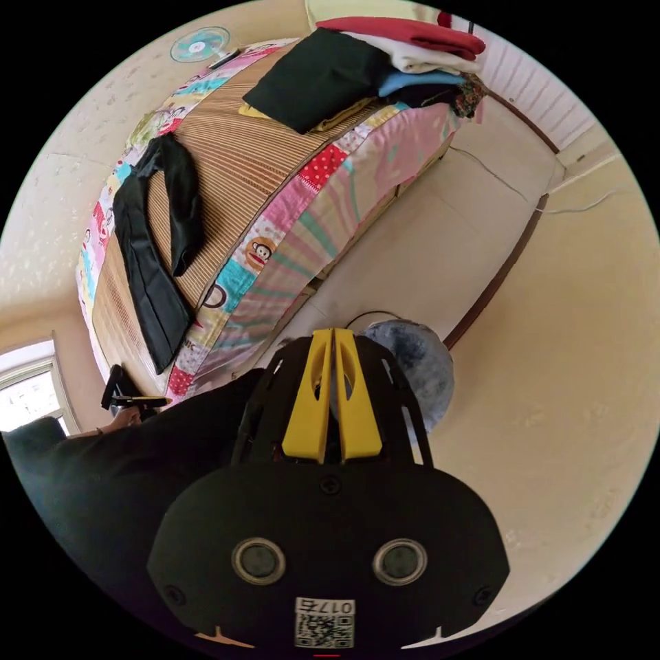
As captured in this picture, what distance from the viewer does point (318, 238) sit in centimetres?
47.0

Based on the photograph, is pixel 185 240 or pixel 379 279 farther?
pixel 379 279

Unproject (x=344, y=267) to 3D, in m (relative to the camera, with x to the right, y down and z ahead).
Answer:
(0.063, -0.345, 0.918)

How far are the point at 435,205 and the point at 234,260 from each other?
0.987m

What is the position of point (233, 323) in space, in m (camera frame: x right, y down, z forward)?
(-0.255, -0.037, 0.465)

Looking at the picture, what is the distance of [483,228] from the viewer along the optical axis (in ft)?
2.427

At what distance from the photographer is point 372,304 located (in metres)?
0.927

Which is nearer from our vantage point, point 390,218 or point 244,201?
point 244,201

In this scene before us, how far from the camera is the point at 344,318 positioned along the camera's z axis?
0.965 m

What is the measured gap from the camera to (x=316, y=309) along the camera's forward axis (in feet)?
3.217

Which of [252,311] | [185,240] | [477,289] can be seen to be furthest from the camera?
[477,289]

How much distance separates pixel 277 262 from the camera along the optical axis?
1.385ft

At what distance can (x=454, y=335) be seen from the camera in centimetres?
84.3

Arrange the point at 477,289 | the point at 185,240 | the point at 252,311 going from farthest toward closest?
the point at 477,289 > the point at 252,311 > the point at 185,240

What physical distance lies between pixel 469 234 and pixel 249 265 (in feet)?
3.417

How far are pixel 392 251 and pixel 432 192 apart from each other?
41.9cm

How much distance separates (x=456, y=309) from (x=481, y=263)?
0.287m

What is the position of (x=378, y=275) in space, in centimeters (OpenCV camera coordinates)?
(22.9, -30.3, 89.5)

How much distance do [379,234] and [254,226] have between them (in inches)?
27.56

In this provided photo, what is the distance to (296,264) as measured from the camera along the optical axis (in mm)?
495

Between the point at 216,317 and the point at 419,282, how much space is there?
2.834ft

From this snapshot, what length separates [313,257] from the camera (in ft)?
1.748

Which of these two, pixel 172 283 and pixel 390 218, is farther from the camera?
pixel 390 218
